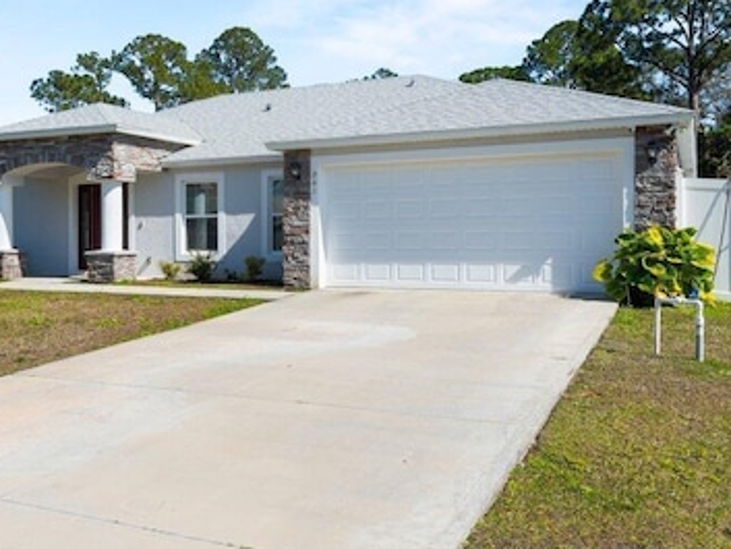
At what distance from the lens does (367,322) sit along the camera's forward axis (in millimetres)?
10385

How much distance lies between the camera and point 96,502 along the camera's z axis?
3934 mm

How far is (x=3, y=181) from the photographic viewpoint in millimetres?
17569

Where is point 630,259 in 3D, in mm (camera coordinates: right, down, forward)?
(2902, -168, 8846)

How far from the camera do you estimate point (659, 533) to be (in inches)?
156

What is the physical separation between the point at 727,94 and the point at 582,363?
2605 centimetres

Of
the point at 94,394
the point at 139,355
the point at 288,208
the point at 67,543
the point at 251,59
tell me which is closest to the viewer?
the point at 67,543

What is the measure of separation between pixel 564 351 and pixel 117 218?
11.6m

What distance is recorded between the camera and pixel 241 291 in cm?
1449

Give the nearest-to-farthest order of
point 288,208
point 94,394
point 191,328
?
point 94,394, point 191,328, point 288,208

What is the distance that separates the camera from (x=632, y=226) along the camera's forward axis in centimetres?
1281

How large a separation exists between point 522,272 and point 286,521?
10.3 metres

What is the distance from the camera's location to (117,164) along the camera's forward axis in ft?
53.3

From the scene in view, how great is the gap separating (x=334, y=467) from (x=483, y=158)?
976cm

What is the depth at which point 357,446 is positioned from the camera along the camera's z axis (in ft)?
16.6

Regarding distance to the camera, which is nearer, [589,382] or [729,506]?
[729,506]

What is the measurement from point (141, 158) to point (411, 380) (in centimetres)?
1216

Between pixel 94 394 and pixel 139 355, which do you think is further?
pixel 139 355

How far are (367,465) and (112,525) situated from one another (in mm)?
1636

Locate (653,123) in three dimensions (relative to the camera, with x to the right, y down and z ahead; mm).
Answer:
(4475, -2391, 12533)

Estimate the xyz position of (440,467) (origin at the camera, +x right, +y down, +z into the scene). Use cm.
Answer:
(43, 116, 467)

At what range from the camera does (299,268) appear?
1452cm

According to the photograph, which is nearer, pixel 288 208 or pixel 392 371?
pixel 392 371
